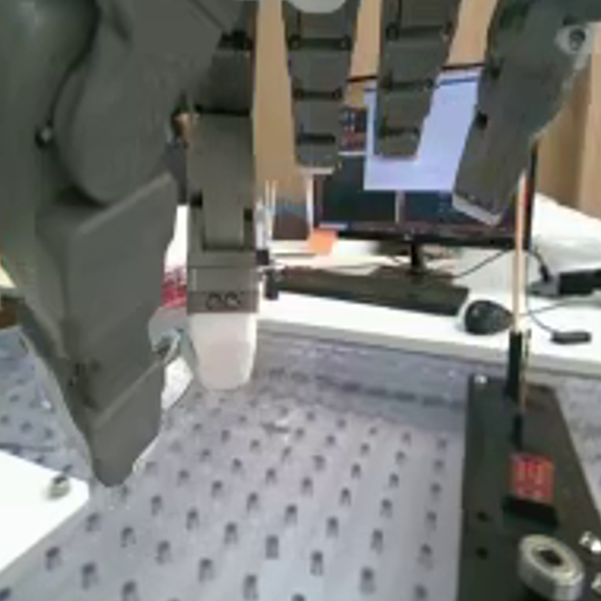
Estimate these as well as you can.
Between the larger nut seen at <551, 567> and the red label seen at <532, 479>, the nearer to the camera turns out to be the larger nut.
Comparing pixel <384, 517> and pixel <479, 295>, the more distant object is pixel <479, 295>.
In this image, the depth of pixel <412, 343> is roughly 74.5 cm.
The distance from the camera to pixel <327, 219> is 119.7 cm.
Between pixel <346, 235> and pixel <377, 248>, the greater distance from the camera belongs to pixel <377, 248>.
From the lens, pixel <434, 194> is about 105.8 cm away.
